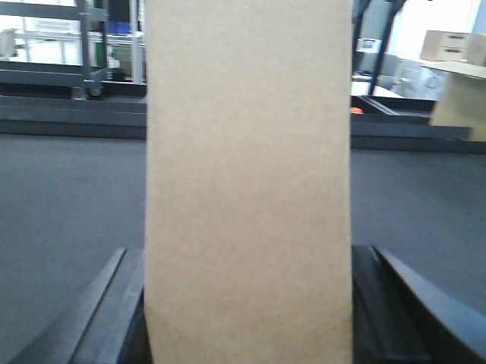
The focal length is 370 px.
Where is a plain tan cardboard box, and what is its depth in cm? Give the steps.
Pixel: (248, 286)
Edge pixels: (148, 182), (348, 182)
Apparent size = 348 − 148 = 200 px
Actual size ≈ 4.6 cm
Distance = focal length × actual size / apparent size = 370 × 4.6 / 200 = 8.5 cm
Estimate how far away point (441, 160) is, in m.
1.079
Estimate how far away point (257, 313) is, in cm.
8.7
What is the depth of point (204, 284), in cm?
8.6
